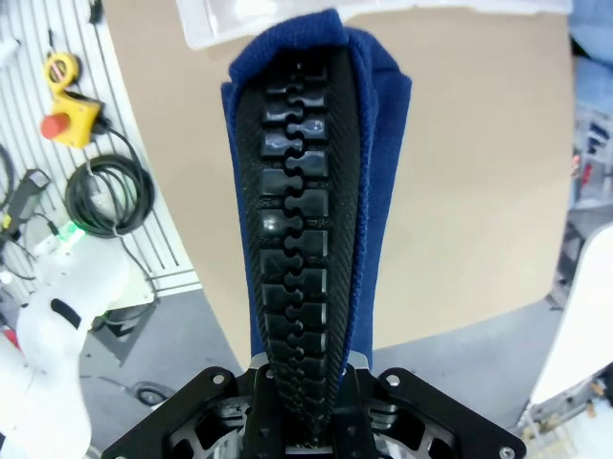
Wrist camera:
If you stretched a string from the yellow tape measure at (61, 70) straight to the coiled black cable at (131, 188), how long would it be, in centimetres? Around 23.9 centimeters
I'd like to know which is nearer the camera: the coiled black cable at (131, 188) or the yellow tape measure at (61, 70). The yellow tape measure
